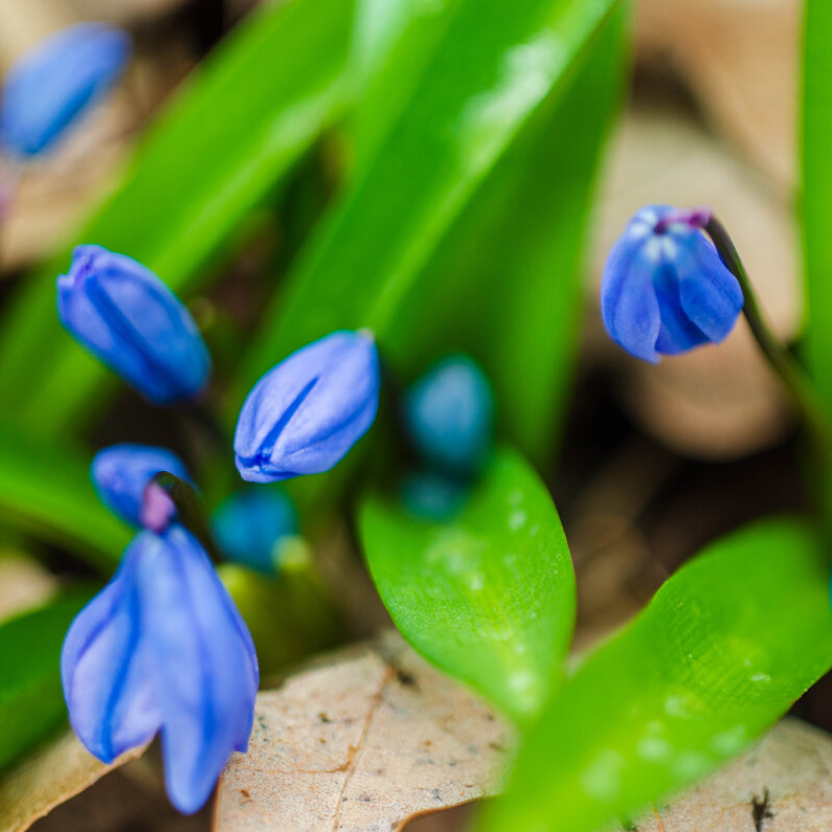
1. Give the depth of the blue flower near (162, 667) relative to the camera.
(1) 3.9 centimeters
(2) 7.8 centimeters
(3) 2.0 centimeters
2
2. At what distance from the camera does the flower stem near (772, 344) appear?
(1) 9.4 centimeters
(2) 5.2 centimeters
1
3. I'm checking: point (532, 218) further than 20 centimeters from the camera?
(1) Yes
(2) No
2
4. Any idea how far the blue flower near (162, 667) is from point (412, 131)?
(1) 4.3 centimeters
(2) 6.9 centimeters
1
